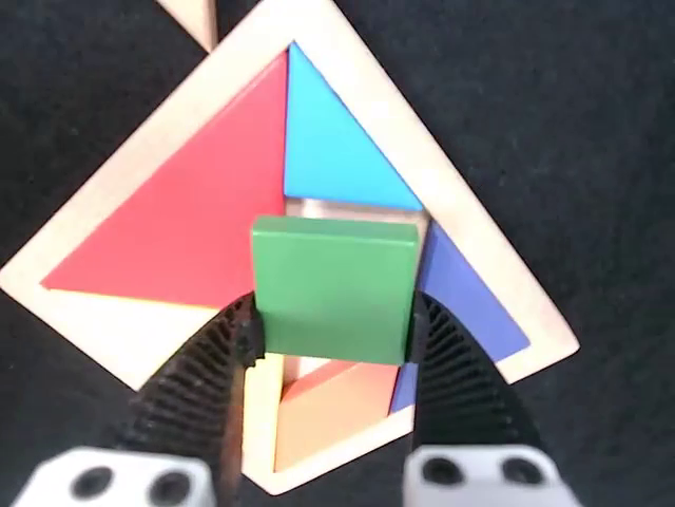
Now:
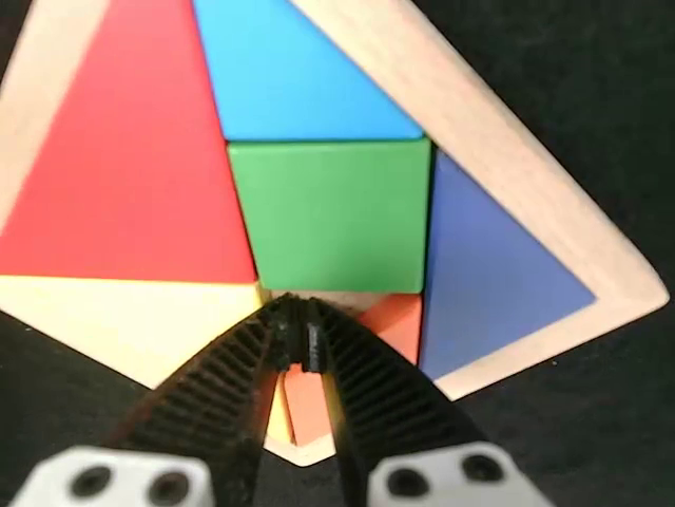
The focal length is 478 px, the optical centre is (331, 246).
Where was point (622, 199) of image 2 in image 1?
[572, 281]
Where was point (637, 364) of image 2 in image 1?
[567, 415]
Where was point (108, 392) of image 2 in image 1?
[115, 404]
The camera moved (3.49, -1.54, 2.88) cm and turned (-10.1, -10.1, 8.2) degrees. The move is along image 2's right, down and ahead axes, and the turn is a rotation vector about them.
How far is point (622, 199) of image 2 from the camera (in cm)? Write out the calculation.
In image 1: (572, 281)
Lens distortion: small
Corrected for the turn = (572, 281) rotated by (10.1, 10.1, -8.2) degrees = (689, 150)
Parallax in x = 689 − 622 = 67 px
Pixels from centre = 689 − 331 = 358 px
Depth = (focal length × move right − pixels from centre × move ahead) / parallax = (478 × 3.49 − 358 × 2.88) / 67 = (1668.22 − 1031.04) / 67 = 637.18 / 67 = 9.5 cm
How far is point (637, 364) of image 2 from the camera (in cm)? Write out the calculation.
In image 1: (567, 415)
Lens distortion: small
Corrected for the turn = (567, 415) rotated by (10.1, 10.1, -8.2) degrees = (688, 295)
Parallax in y = 295 − 364 = -69 px
Pixels from centre = 295 − 246 = 49 px
Depth = (focal length × move down − pixels from centre × move ahead) / parallax = (478 × (-1.54) − 49 × 2.88) / (-69) = (-736.12 − 141.12) / (-69) = -877.24 / (-69) = 12.7 cm
